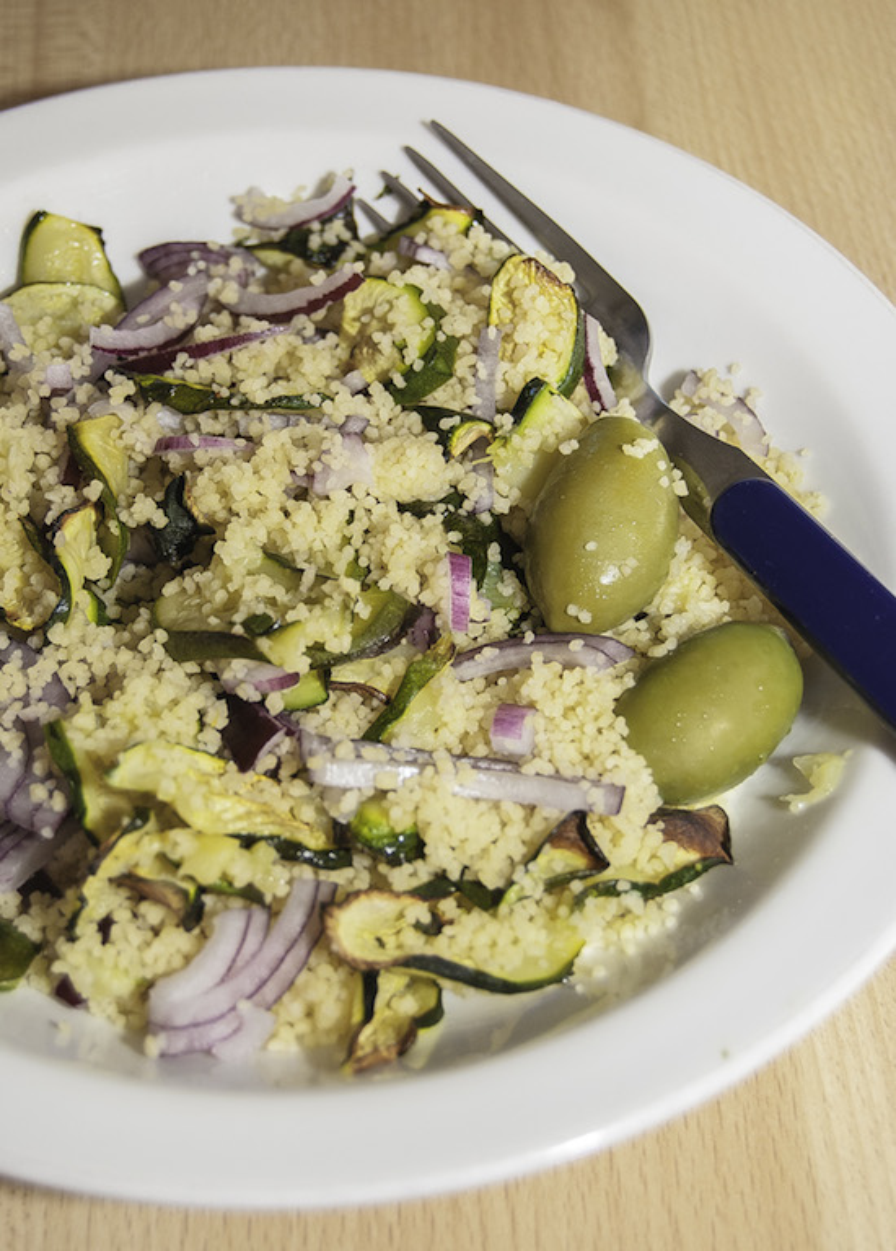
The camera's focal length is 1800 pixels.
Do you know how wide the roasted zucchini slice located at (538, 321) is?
The breadth of the roasted zucchini slice located at (538, 321) is about 0.6 inches.
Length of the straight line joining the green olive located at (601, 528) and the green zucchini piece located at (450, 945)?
Between the green olive located at (601, 528) and the green zucchini piece located at (450, 945), the distance is 2.8 inches.
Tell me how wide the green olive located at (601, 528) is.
To fit around the green olive located at (601, 528), the fingers should spread 0.9 inches.
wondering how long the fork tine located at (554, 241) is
The object referred to as the fork tine located at (554, 241) is roughly 2.3 inches long.
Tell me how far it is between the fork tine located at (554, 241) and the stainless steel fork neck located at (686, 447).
The straight-line distance between the fork tine located at (554, 241) and the stainless steel fork neck located at (686, 447) is 2.1 inches.
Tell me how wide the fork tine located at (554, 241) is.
The width across the fork tine located at (554, 241) works out to 0.2 inches.
